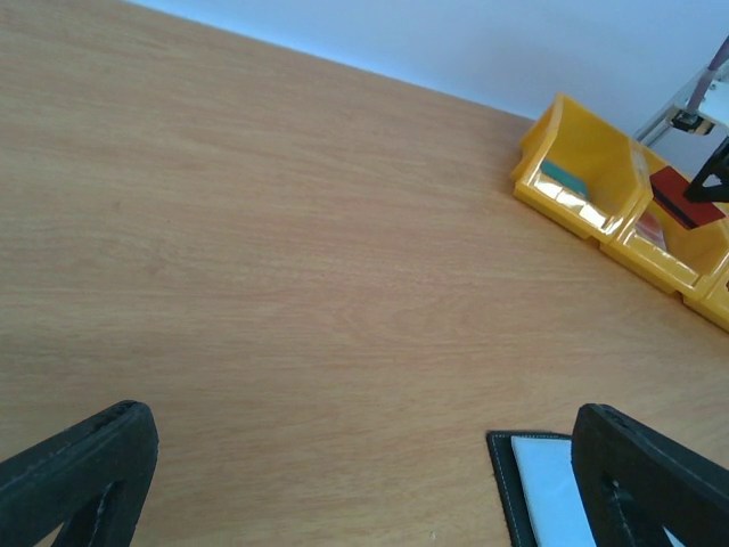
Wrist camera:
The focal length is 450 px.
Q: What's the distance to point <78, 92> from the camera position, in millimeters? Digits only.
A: 337
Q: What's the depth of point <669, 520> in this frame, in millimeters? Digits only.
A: 65
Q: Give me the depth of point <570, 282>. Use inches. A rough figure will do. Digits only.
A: 18
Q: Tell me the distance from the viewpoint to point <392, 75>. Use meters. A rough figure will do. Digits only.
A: 0.60
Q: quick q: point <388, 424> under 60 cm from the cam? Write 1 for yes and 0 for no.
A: 1
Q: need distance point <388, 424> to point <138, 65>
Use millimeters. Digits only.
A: 363
